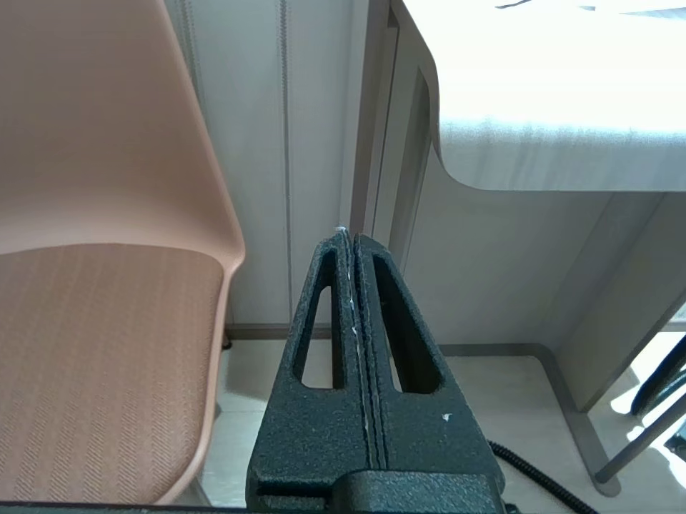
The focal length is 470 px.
Does the surface at <31, 135> appear deeper in the image than the surface at <532, 128>? (yes/no) yes
I'd like the distance from the camera to the surface at <54, 275>. Use centimeters. ~64.6 centimetres
I'd like to know which is nearer the camera: the surface at <60, 171> or the surface at <247, 63>. the surface at <60, 171>
Find the depth of the surface at <167, 139>. Use centimeters. ~64.3 centimetres
distance camera the surface at <85, 105>
Use centimeters. ~58.7 centimetres
What is the direct line distance between the surface at <31, 135> and the surface at <247, 63>? Use centimeters. ~34.1 centimetres
Any idea how far the surface at <532, 128> is from the surface at <167, 139>? Use centimeters. ~51.9 centimetres
